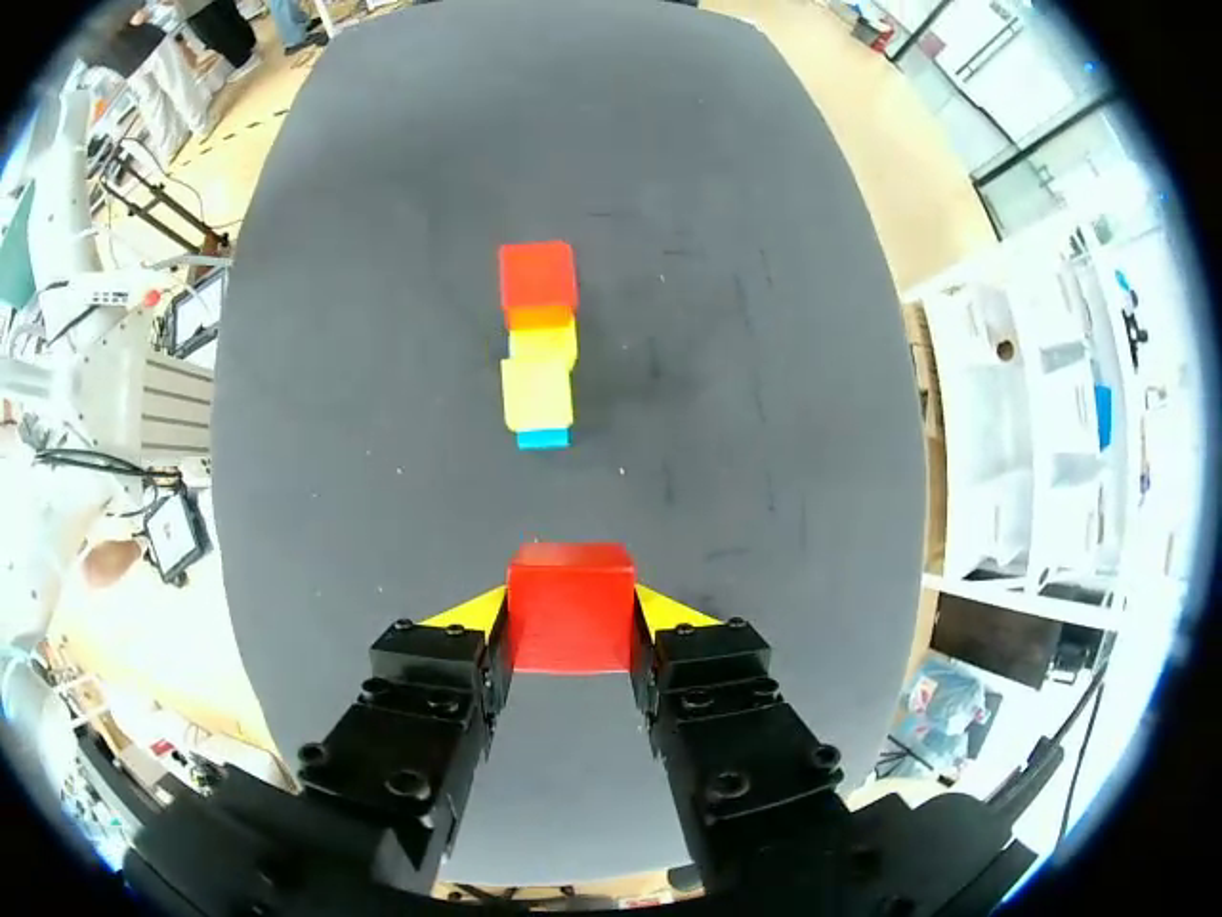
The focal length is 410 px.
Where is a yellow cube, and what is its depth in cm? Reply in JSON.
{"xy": [537, 390], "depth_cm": 18.2}
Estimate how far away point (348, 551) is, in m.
0.25
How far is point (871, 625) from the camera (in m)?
0.29
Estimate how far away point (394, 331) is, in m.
0.26
